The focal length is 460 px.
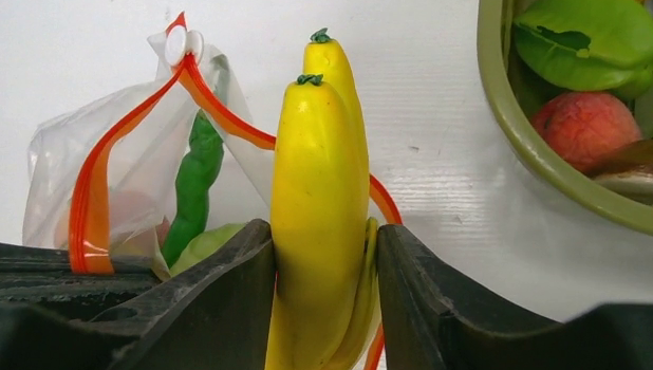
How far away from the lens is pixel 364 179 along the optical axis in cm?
13.2

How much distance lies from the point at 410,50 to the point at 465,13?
0.164 ft

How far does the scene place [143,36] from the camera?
1.440 feet

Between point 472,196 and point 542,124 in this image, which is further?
point 472,196

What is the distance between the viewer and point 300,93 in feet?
0.40

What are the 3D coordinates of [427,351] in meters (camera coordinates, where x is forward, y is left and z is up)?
(0.077, -0.017, -0.028)

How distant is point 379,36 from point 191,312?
1.079ft

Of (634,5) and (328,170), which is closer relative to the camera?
(328,170)

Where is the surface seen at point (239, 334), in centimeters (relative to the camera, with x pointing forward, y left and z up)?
(9.4, 1.8, -3.1)

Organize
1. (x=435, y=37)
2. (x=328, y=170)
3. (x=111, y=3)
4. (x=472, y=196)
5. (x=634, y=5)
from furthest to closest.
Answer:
(x=111, y=3)
(x=435, y=37)
(x=472, y=196)
(x=634, y=5)
(x=328, y=170)

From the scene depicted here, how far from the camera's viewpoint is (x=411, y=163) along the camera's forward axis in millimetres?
342

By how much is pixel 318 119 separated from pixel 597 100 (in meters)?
0.19

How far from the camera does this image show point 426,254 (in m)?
0.11

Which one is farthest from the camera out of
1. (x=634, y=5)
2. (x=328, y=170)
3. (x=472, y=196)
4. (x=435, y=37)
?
(x=435, y=37)

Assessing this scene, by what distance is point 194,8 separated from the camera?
0.43 m

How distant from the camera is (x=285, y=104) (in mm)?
125

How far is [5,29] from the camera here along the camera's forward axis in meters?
0.50

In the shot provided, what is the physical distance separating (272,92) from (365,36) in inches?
3.55

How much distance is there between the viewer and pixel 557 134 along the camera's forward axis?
23.9 centimetres

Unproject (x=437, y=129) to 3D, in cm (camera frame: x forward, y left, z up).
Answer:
(34.0, -8.4, 4.2)

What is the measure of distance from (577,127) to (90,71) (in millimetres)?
434

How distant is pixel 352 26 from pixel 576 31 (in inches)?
7.07

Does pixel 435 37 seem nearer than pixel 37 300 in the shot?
No
